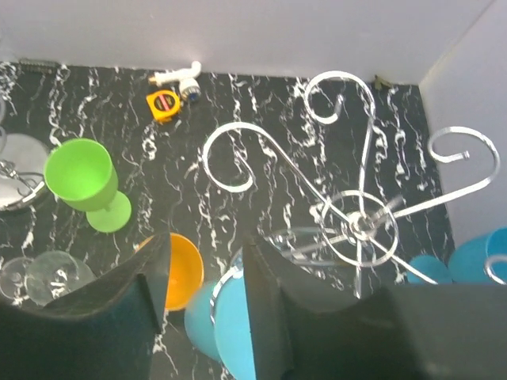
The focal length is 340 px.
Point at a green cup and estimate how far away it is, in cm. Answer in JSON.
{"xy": [80, 173], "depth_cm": 46.5}
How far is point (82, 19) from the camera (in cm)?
58.7
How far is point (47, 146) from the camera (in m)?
0.616
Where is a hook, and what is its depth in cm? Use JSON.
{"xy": [465, 154], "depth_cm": 55.3}
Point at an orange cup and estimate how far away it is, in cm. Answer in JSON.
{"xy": [188, 273], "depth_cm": 40.9}
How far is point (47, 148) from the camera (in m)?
0.605
